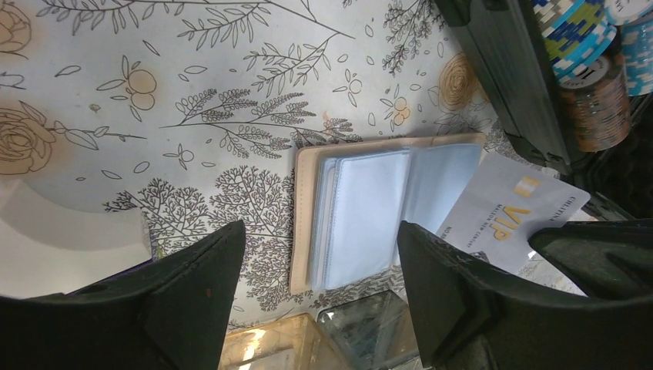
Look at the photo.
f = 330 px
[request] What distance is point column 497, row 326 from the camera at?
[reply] 66 millimeters
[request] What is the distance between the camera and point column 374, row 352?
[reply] 225 millimeters
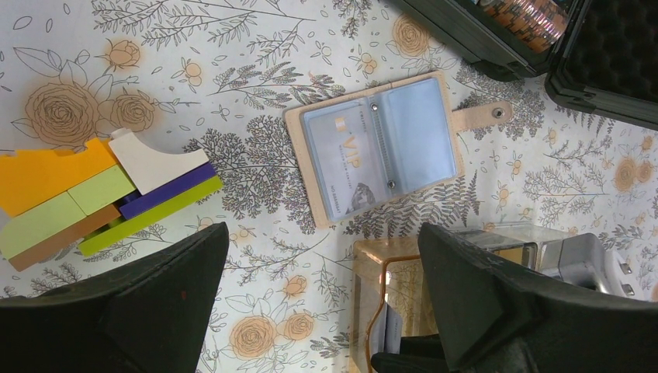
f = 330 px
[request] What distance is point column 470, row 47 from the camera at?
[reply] 294 millimeters
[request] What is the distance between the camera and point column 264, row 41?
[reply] 258 millimeters
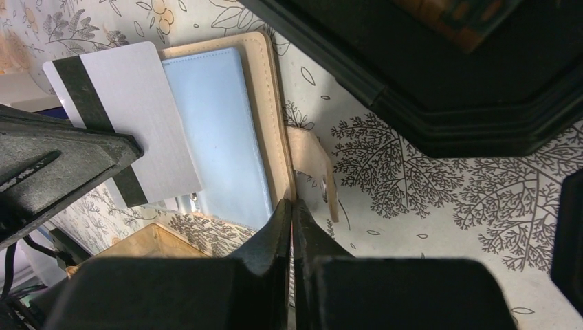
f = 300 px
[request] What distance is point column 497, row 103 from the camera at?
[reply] 49 millimeters
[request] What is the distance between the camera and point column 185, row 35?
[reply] 145 millimeters
